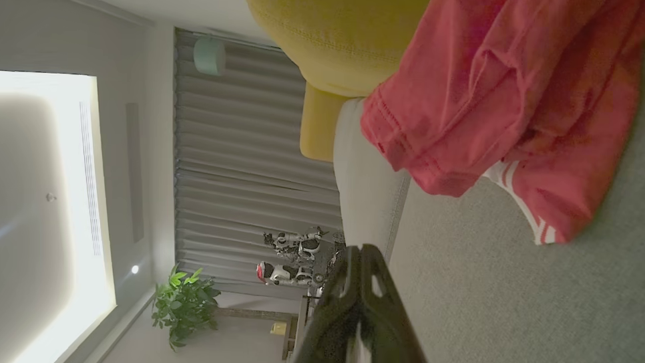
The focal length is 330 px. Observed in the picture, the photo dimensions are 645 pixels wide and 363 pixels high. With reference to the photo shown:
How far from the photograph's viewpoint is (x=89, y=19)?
2900mm

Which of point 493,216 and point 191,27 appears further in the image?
point 191,27

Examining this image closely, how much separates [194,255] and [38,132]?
2.11 metres

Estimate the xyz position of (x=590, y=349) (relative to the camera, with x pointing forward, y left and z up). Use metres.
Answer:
(0.127, -0.122, -0.075)

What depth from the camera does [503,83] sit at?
15.6 cm

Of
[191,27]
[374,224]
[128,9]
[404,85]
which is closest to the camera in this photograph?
[404,85]

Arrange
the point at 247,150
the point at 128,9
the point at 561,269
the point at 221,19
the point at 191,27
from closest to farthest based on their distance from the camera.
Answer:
the point at 561,269, the point at 221,19, the point at 128,9, the point at 191,27, the point at 247,150

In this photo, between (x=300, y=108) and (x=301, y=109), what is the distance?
0.42 inches

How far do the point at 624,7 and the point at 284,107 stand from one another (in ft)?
12.53

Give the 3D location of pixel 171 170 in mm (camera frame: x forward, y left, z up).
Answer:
(4010, 1722, 106)

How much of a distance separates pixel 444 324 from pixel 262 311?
3.76m

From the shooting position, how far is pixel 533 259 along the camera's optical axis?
0.17m

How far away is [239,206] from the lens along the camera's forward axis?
13.536 ft

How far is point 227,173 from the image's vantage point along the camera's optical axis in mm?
4037

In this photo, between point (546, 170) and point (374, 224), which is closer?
point (546, 170)

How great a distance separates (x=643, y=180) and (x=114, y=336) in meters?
4.36

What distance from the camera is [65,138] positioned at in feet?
9.88

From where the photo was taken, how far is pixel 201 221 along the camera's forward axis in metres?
4.18

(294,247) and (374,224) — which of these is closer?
(374,224)

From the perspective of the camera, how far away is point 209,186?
13.380 ft

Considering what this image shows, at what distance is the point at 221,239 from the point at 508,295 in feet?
14.20

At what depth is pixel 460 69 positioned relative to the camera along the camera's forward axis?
0.551 ft

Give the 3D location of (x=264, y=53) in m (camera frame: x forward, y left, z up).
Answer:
(3.724, 0.595, 1.311)
